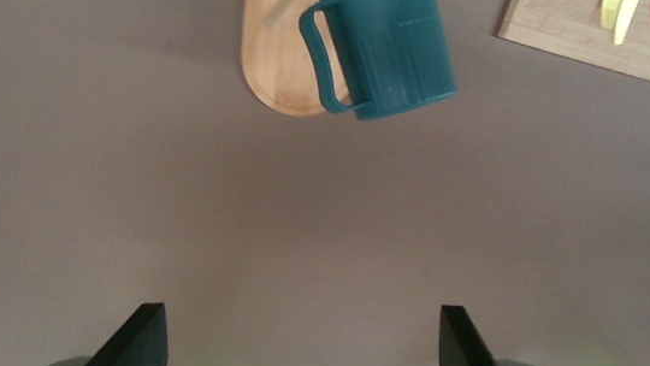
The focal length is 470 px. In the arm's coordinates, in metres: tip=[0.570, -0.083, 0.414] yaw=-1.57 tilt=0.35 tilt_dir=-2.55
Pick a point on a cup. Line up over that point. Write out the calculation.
Cup: pixel (380, 10)
Where the gripper would land: (251, 84)
Error right in the picture ≈ 0.081 m
Error up in the picture ≈ 0.095 m
Picture right, in the arm's axes = (cos(yaw), sin(yaw)) = (cos(-1.57), sin(-1.57)) = (0.001, -1.000)
Picture up, in the arm's axes = (-sin(yaw), cos(yaw)) = (1.000, 0.001)
Move = error right × picture right + error up × picture up = 0.081 × (0.001, -1.000) + 0.095 × (1.000, 0.001) = (0.095, -0.081) m
New position = tip + move = (0.570, -0.083) + (0.095, -0.081) = (0.665, -0.164) m
Length of the move = √(0.095² + (-0.081)²) = 0.125 m
Lined up to begin with (within 0.02 m)? 0.125 ≥ 0.02, so no
